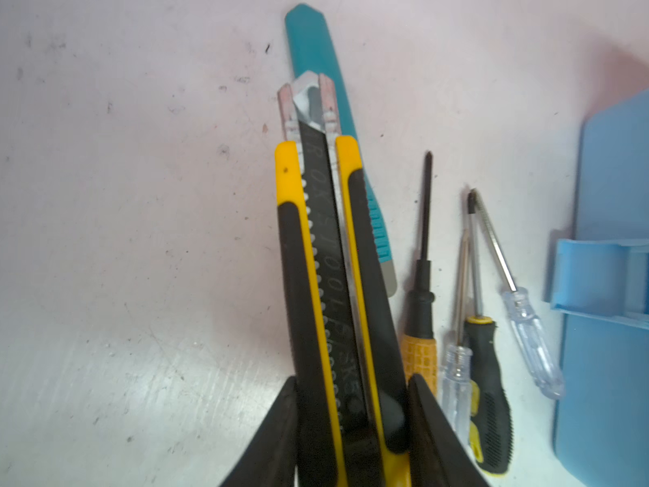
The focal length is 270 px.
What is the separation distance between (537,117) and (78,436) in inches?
12.76

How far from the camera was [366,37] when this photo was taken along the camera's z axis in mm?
166

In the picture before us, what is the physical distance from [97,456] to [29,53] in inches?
6.87

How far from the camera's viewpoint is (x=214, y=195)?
147 millimetres

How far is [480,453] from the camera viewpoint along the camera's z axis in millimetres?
153

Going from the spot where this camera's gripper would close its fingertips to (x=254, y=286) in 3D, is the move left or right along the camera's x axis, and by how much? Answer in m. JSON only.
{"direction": "left", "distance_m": 0.044}

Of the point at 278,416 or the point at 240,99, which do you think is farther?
the point at 240,99

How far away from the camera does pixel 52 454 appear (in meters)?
0.133

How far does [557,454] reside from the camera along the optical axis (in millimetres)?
179

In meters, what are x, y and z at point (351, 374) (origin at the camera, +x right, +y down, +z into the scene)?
(0.008, 0.035, 0.079)

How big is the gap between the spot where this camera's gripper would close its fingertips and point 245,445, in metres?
0.086

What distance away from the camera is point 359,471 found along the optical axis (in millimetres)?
70

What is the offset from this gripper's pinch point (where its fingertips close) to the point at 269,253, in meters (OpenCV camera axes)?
(-0.037, -0.045, 0.057)

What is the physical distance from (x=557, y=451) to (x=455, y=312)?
122 millimetres

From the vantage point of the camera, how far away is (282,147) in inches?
3.48

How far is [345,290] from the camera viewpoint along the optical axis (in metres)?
0.083

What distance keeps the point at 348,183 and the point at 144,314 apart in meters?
0.120

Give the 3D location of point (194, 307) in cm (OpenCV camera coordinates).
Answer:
(-6.5, 3.0, 14.4)

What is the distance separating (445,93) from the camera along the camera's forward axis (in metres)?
0.176

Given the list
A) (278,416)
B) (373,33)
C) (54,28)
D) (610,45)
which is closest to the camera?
(278,416)

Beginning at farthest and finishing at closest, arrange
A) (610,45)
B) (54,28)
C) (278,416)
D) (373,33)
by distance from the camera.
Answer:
(610,45) > (373,33) > (54,28) > (278,416)

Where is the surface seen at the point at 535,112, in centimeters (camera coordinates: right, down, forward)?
(15.9, -9.2, 18.9)

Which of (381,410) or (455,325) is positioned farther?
(455,325)

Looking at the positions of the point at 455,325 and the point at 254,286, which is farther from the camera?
the point at 455,325

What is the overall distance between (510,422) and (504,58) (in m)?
0.228

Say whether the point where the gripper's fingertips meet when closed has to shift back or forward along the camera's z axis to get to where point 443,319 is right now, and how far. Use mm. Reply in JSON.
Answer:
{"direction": "forward", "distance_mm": 76}

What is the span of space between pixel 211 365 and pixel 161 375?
0.074 ft
